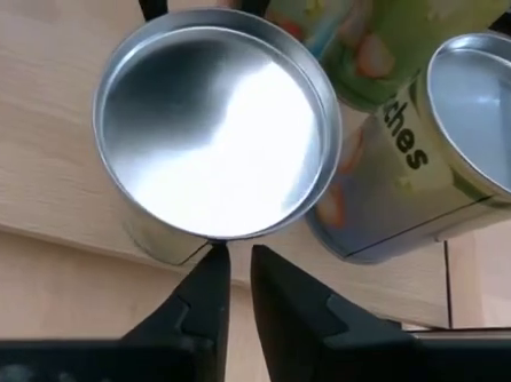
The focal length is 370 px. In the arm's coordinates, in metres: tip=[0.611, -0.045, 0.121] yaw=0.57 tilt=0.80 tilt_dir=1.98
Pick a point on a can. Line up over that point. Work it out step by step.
Can: pixel (213, 144)
Where the gripper would land: (202, 310)
Gap right in the image: about -0.014 m (measured parallel to the ground, though from here the point appears right of the landing spot)
Gap up in the image: about 0.029 m
Image right, in the arm's axes = (cos(yaw), sin(yaw)) = (cos(0.57), sin(0.57)) = (0.842, 0.540)
Image up, in the arm's axes = (-sin(yaw), cos(yaw)) = (-0.540, 0.842)
Move = gap right * image right + gap up * image up = -0.014 * (0.842, 0.540) + 0.029 * (-0.540, 0.842) = (-0.027, 0.017) m
Target = tip + move = (0.611, -0.045) + (-0.027, 0.017) = (0.584, -0.028) m
Distance to move = sqrt((-0.027)^2 + 0.017^2) = 0.032 m
Already lined up (within 0.02 m)? 0.032 >= 0.02, so no
